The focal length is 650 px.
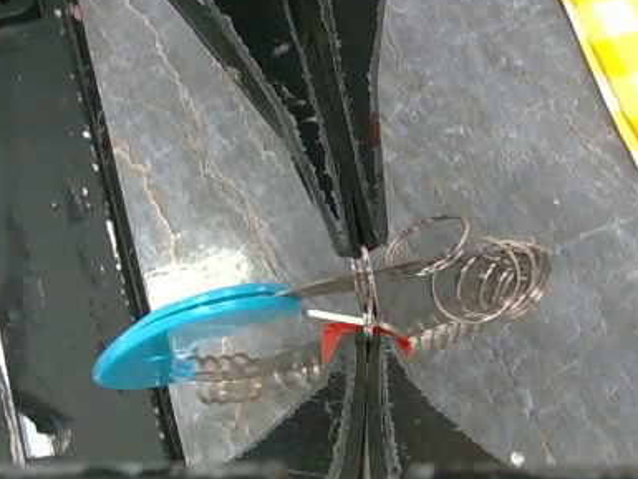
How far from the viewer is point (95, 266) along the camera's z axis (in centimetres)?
32.8

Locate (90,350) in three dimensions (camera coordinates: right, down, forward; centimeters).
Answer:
(-10.7, 5.3, 31.5)

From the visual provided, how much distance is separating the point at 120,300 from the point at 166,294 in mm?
22

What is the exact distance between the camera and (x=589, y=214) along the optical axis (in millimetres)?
337

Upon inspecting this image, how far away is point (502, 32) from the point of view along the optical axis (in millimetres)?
369

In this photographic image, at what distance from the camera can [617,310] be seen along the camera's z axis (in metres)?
0.32

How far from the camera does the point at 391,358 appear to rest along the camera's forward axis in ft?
0.41

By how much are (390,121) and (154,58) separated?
0.433ft

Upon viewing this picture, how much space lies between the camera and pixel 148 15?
1.213ft

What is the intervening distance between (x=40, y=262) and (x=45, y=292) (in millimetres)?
15

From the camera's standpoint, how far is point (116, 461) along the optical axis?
0.986ft

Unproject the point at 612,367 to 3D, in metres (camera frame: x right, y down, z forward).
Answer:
(0.148, 0.065, 0.314)

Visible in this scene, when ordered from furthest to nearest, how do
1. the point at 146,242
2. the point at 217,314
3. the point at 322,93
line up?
1. the point at 146,242
2. the point at 217,314
3. the point at 322,93

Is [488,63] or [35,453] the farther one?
[488,63]

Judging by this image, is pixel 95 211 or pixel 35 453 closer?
pixel 35 453

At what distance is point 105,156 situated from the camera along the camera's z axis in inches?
13.60

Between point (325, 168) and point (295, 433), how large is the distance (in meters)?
0.05
